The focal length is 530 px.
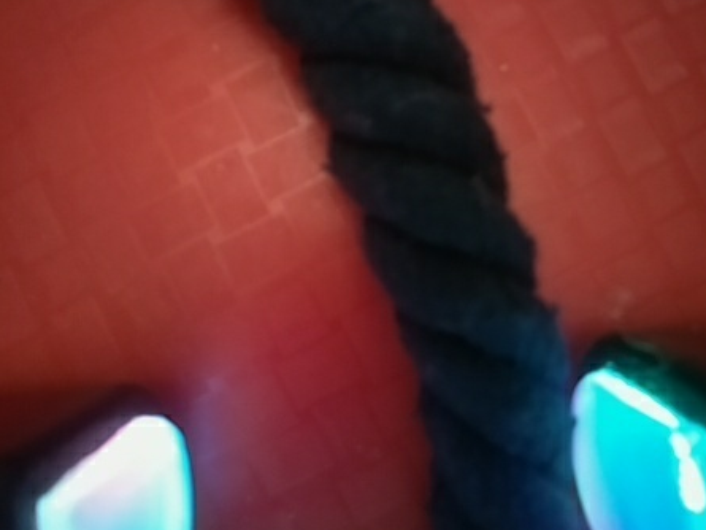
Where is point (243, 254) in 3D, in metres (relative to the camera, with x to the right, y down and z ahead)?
(-0.014, -0.001, 0.066)

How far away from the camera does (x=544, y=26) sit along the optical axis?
2.57 inches

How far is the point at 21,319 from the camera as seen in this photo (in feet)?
0.22

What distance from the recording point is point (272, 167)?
0.07 m

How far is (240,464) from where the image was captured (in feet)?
0.22

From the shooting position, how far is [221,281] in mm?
66

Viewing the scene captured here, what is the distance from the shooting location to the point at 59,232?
0.215ft

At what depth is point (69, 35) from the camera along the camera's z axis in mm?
65

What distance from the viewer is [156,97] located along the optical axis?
0.215ft

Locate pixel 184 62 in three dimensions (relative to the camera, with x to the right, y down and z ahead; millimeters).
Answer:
(-22, -26, 66)

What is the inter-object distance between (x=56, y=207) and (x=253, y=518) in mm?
46

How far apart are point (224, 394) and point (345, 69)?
42mm

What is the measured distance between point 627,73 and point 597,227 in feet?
0.07

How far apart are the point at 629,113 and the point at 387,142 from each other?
0.03 meters

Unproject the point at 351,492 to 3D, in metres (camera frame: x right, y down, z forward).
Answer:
(0.000, 0.029, 0.067)

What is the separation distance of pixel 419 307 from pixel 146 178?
37mm

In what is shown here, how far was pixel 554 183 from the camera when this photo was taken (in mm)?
66
